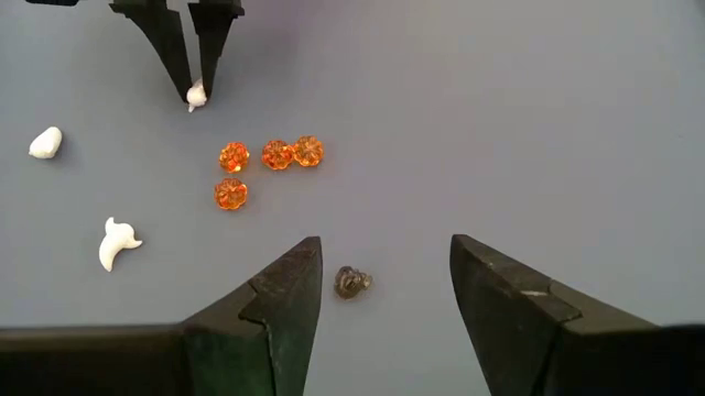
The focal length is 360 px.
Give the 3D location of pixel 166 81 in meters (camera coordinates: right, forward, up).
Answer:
(-0.154, 0.301, 0.099)

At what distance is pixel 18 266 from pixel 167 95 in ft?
0.525

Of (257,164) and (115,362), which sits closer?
(115,362)

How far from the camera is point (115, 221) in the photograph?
252mm

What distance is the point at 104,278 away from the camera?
9.29 inches

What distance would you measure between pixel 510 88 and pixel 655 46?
155mm

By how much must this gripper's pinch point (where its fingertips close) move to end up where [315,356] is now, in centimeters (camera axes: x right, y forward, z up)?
(-3.2, 11.1, -7.9)

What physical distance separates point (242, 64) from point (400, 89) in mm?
137

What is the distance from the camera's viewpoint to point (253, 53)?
31.5 cm

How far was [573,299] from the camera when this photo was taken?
66 millimetres

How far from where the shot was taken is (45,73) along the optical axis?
30.2cm

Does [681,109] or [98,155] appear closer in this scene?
[98,155]

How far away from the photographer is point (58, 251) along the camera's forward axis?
0.795 ft

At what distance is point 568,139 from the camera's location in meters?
0.287

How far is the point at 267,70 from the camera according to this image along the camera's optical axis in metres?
0.308

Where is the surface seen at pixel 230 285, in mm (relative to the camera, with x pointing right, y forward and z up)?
(-79, 236, -57)

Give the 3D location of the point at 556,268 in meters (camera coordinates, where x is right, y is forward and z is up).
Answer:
(0.142, 0.245, -0.048)

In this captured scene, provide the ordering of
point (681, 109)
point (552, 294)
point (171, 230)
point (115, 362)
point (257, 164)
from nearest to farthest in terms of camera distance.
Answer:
point (115, 362) < point (552, 294) < point (171, 230) < point (257, 164) < point (681, 109)

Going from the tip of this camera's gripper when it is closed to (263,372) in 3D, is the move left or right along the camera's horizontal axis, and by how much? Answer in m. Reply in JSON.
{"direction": "left", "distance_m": 0.025}

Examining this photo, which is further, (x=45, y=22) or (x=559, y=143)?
(x=45, y=22)

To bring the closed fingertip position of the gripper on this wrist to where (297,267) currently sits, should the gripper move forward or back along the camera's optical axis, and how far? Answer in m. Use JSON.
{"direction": "back", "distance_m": 0.026}

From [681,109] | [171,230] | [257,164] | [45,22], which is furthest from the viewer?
[45,22]

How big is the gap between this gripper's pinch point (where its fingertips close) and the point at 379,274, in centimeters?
13.6

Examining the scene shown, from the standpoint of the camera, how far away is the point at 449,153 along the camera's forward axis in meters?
0.279

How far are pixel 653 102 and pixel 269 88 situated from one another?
12.87 inches

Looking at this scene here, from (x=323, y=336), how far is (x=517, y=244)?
147mm

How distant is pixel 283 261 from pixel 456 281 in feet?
0.158
